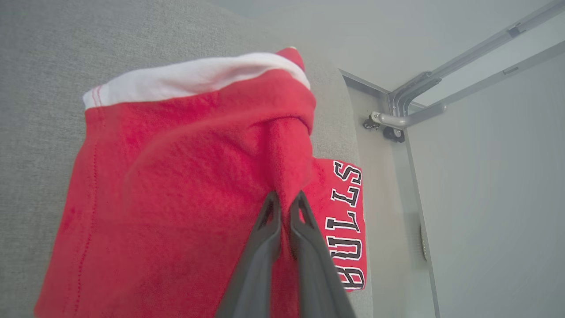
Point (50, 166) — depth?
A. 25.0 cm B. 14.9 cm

B

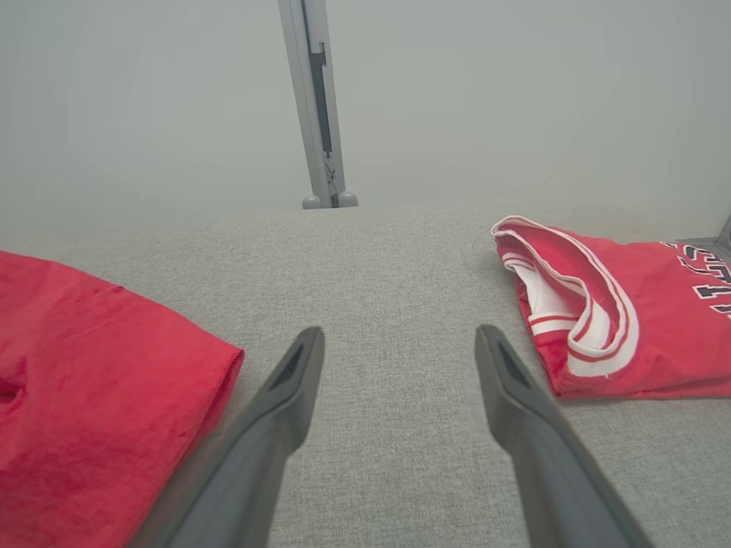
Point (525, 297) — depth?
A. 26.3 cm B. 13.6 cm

A

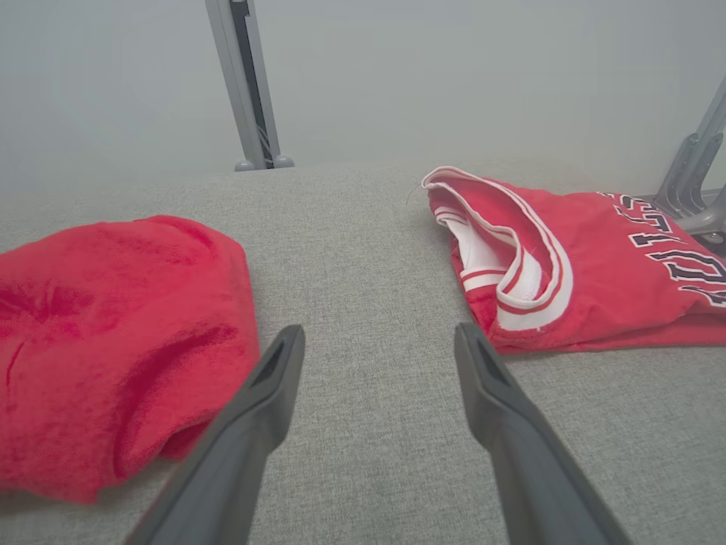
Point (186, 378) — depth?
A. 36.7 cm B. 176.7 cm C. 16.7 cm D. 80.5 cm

C

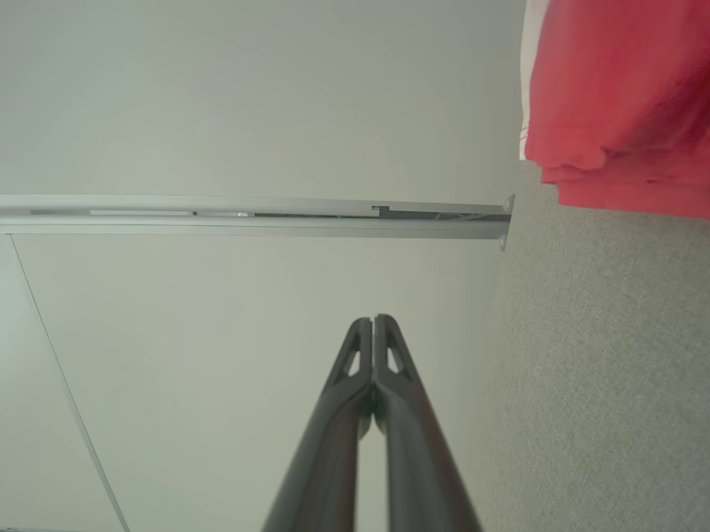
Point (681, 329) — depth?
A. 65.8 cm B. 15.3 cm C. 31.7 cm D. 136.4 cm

B

